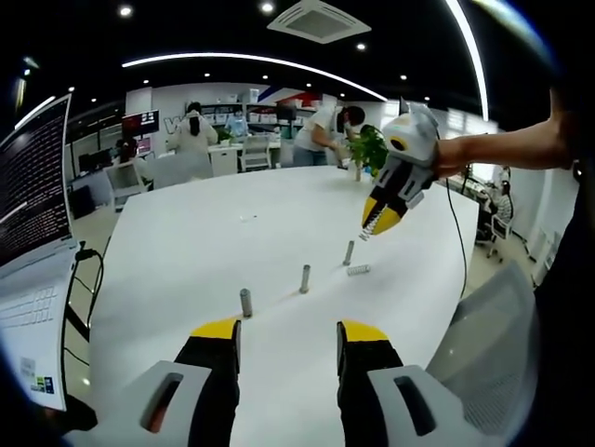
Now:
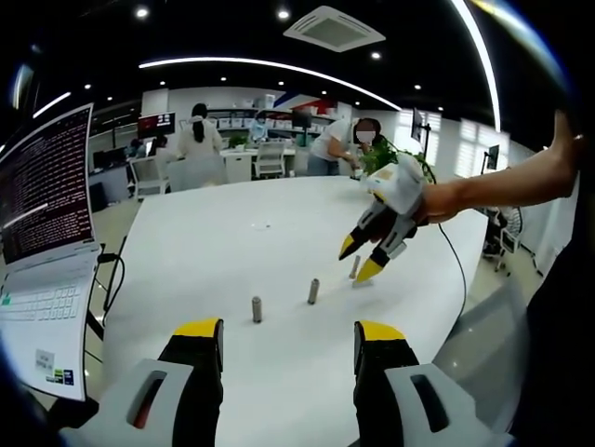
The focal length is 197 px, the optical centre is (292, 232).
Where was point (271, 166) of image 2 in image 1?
[257, 159]
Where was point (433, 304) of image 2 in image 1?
[432, 288]
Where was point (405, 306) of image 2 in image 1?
[403, 292]
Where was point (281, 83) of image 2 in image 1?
[265, 77]
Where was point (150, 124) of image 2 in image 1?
[134, 123]
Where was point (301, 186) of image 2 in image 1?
[289, 176]
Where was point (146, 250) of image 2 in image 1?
[131, 249]
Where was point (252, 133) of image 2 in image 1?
[233, 129]
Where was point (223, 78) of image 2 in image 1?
[207, 74]
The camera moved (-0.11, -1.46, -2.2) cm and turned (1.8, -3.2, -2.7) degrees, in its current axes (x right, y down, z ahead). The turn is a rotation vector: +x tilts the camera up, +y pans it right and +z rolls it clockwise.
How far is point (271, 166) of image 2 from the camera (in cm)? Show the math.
Same point in image 1: (257, 159)
Lens distortion: small
Corrected for the turn = (257, 159) rotated by (-1.8, 3.2, 2.7) degrees = (272, 165)
Shift in x = 272 - 271 = 1 px, too small to triangulate
Depth by eye ~ 311.6 cm
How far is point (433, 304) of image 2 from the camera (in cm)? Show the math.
Same point in image 1: (432, 288)
Lens distortion: too large to triangulate
Depth by eye ~ 35.1 cm
